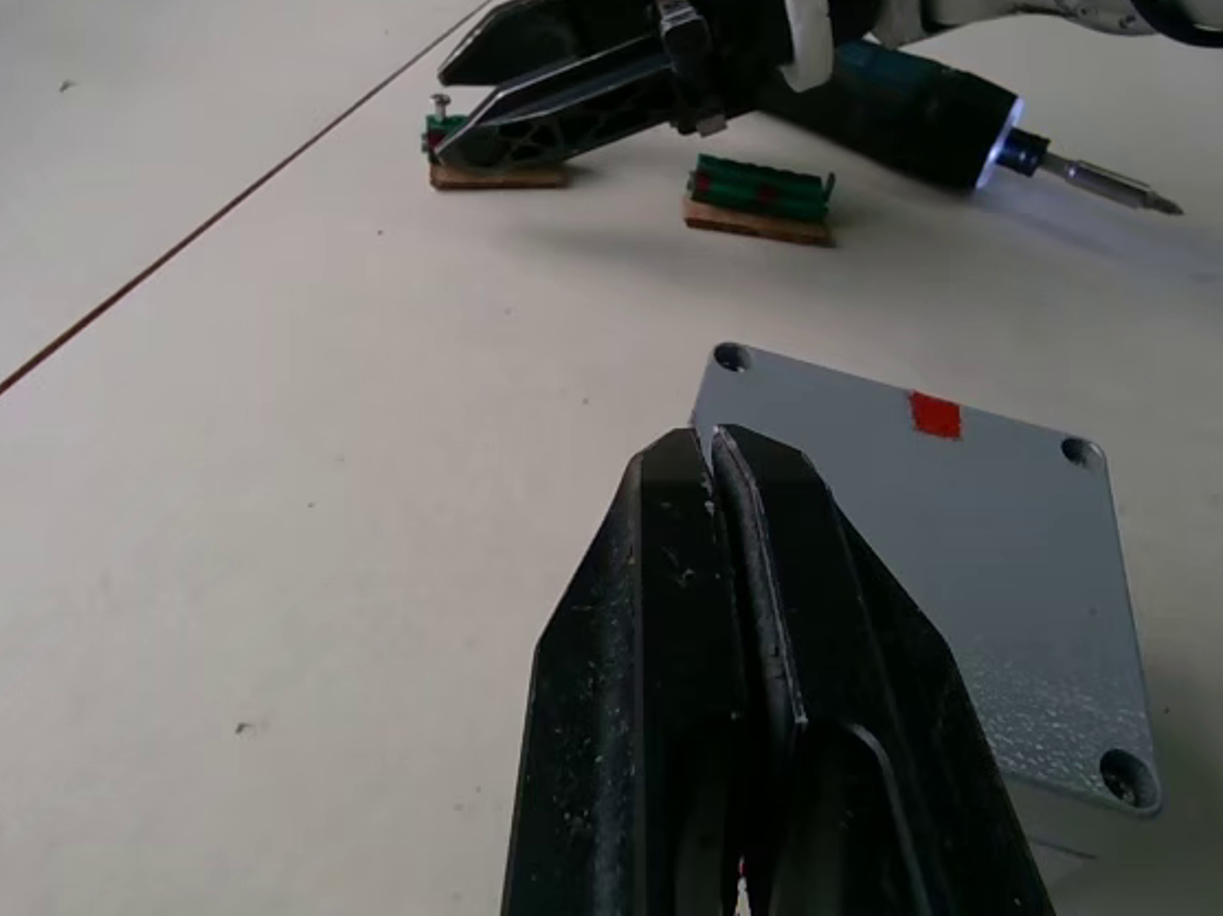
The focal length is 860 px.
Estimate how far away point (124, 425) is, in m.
0.199
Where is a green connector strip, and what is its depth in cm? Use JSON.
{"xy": [736, 185], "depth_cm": 27.6}
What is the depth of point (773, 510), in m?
0.073
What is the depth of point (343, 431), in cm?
20.5
